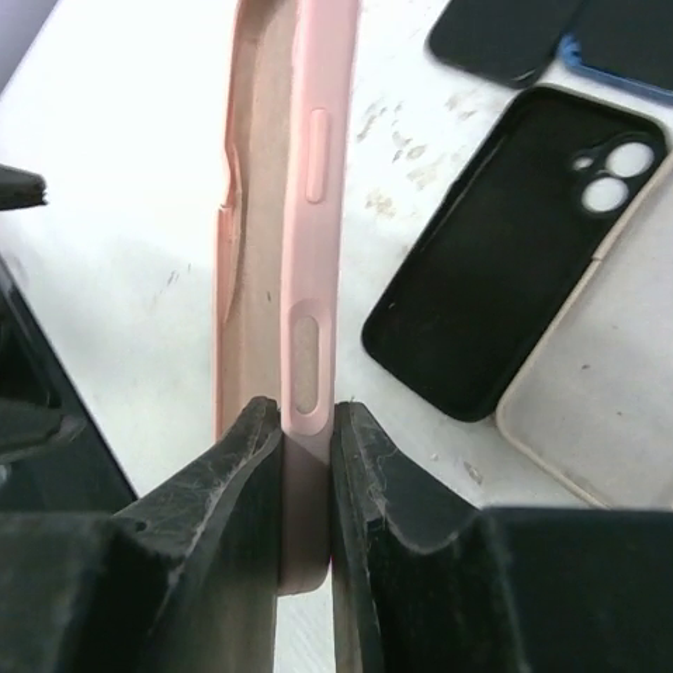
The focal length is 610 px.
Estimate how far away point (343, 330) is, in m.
0.320
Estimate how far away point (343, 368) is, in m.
0.315
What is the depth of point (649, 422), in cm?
23.1
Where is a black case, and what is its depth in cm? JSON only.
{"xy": [499, 259], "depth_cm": 27.9}
